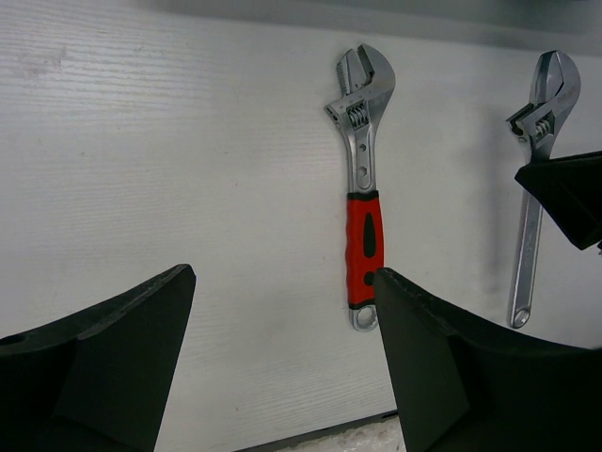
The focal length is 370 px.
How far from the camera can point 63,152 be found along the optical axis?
257mm

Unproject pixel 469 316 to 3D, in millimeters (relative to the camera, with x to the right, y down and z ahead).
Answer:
(43, 21, 92)

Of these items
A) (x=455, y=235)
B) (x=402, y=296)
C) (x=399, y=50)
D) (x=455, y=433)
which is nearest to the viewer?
(x=455, y=433)

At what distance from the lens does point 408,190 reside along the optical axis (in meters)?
0.35

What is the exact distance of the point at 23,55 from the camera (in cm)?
24.2

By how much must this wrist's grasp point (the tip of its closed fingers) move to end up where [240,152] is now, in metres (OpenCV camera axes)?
(-0.041, -0.081, 0.147)

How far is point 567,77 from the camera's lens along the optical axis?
0.905 feet

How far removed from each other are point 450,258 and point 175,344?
32.1cm

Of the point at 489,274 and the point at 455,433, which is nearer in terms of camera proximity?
the point at 455,433

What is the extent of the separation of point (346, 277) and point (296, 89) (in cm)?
17.1

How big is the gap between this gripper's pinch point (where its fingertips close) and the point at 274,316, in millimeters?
186

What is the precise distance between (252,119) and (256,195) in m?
0.06

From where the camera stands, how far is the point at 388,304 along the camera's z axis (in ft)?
0.42

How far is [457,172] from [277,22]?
0.22m

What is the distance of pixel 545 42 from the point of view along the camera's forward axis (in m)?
0.38

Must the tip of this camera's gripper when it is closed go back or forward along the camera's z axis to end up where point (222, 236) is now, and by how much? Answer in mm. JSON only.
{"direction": "forward", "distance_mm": 152}

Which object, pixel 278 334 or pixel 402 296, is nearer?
pixel 402 296

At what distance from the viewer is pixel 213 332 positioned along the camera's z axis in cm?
31.1

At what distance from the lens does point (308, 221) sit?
1.061 feet

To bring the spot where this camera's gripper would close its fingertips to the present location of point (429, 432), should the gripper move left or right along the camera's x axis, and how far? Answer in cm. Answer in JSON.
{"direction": "right", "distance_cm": 3.8}

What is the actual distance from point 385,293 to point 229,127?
207mm

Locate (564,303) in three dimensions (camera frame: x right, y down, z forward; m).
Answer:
(0.326, 0.088, 0.443)

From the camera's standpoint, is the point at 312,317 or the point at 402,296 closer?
the point at 402,296

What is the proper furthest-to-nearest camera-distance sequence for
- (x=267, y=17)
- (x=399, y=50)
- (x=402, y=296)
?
(x=399, y=50) > (x=267, y=17) > (x=402, y=296)

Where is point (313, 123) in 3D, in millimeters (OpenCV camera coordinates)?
(14, -92, 313)

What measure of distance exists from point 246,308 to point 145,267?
90 millimetres

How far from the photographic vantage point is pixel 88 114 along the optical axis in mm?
259
